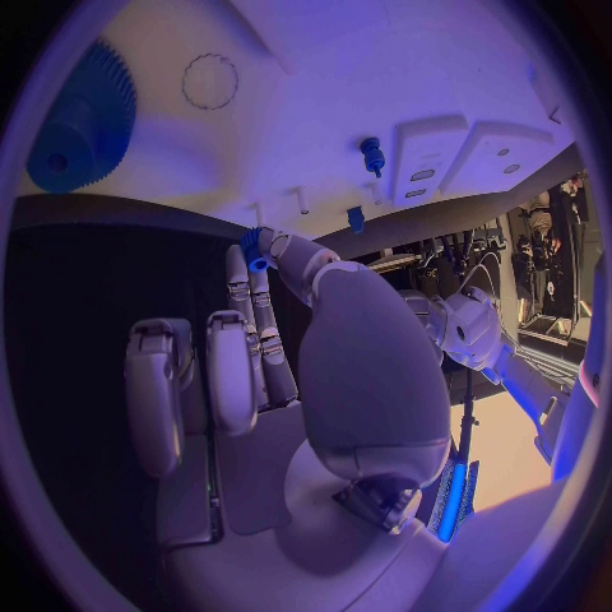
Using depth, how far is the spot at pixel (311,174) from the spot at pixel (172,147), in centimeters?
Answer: 9.9 cm
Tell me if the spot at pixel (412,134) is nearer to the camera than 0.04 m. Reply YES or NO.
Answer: NO
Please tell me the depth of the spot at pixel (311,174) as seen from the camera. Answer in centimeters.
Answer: 12.2 cm
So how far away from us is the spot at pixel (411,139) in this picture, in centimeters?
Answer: 8.0 cm
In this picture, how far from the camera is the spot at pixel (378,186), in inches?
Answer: 5.8 in
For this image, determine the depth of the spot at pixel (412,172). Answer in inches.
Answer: 4.6 in
